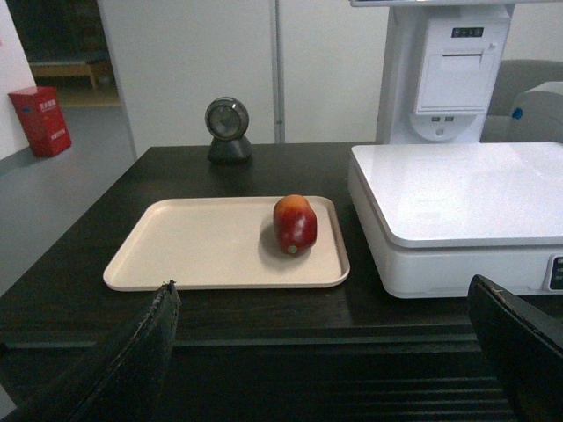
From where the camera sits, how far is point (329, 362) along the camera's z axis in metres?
0.377

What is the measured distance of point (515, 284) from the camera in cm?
36.7

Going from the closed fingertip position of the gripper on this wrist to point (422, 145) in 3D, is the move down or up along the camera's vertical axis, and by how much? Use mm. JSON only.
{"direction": "up", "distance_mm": 142}

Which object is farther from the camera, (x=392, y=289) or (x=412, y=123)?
(x=412, y=123)

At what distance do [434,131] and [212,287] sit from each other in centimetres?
47.9

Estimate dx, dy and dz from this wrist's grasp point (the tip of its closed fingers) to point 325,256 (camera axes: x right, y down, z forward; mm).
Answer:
(38, 28, 370)

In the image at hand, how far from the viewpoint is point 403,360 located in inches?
14.91

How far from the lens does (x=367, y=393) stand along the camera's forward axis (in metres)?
0.398

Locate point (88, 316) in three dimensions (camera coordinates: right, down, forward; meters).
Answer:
(-0.226, 0.110, 0.392)

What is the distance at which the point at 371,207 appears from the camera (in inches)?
17.28

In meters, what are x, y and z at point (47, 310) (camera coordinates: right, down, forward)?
(-0.278, 0.106, 0.401)

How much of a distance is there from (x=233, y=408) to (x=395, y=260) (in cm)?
24.8

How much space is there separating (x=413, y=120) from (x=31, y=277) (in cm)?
62.7

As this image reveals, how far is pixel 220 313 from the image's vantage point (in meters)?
0.393

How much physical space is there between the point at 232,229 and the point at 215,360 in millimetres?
208

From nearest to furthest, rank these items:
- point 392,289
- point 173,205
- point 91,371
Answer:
1. point 91,371
2. point 392,289
3. point 173,205

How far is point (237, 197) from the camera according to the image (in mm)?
607

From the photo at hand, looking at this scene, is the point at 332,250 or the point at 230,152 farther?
the point at 230,152

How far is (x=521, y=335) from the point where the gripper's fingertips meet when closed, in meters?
0.048

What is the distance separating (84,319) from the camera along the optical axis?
38.8cm

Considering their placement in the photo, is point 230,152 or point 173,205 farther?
point 230,152

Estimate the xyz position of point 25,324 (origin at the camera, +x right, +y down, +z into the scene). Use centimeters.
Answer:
(-29.0, 11.7, 38.5)

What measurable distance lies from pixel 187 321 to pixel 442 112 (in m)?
0.516

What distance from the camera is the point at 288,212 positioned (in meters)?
0.465

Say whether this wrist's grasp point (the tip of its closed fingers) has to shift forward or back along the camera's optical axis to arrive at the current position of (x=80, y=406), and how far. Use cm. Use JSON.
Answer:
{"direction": "back", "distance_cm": 3.9}

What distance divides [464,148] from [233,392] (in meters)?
0.493

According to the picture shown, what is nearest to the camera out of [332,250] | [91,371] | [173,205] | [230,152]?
[91,371]
